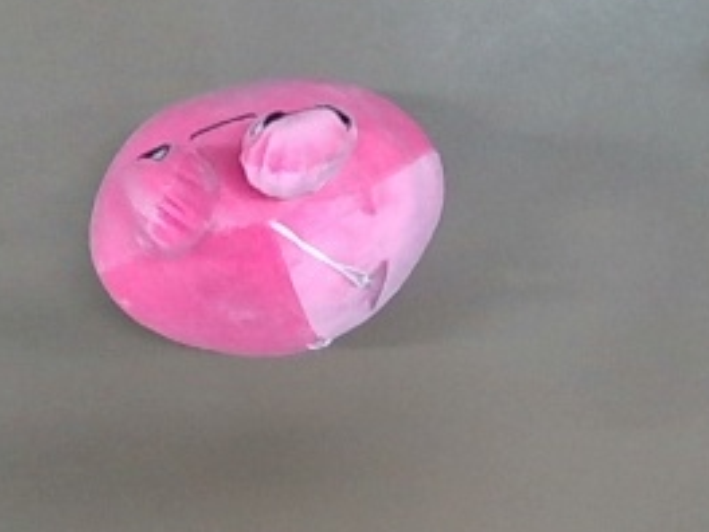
Q1. Would the pink toy @ (x=267, y=218) be farther from the viewpoint than the surface at (x=704, y=256)? Reply YES or NO.
A1. NO.

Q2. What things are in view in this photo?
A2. A rounded pink plush-like toy, a grey surface

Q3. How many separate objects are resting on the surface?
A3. One

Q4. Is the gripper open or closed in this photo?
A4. It can't be told, because no part of the gripper is visible.

Q5. In this picture, how far from the camera is the surface at (x=361, y=210) in cm? A rough figure will do. Write numbers in words.
A5. Fifty-one centimetres.

